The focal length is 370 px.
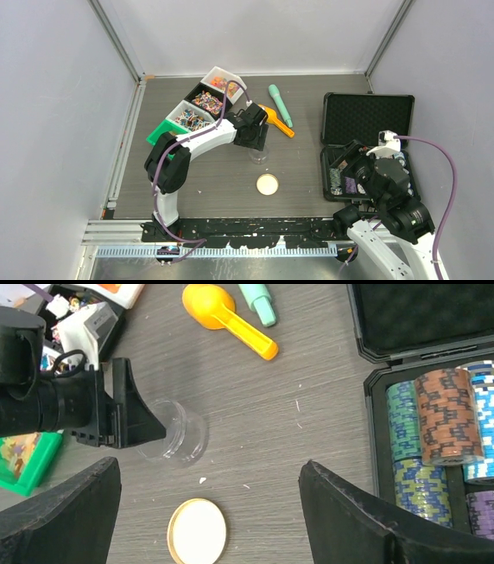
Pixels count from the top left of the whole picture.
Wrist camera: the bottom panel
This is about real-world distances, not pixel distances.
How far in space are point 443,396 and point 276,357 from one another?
0.771 ft

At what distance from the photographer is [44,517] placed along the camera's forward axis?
83 millimetres

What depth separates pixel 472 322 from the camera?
13.18 inches

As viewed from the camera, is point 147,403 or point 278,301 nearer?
point 278,301

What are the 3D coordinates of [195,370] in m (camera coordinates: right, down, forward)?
(-0.076, -0.079, 0.543)

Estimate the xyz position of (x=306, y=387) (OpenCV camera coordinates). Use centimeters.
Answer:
(7.1, -4.4, 45.2)

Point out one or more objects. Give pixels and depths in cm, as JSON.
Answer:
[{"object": "stacked poker chips", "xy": [445, 415], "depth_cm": 28.1}]

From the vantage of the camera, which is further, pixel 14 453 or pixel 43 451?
pixel 14 453

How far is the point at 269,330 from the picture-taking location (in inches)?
19.82

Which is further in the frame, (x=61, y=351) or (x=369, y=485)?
(x=61, y=351)

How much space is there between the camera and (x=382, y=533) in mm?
79

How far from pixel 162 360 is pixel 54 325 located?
276 millimetres

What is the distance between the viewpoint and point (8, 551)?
6.6 cm

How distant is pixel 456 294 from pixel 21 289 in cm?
95.0

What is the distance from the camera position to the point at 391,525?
8.4 centimetres

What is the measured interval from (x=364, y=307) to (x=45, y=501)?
0.335 metres

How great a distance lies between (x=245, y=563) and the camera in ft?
1.379

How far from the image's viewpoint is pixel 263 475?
44.3 centimetres
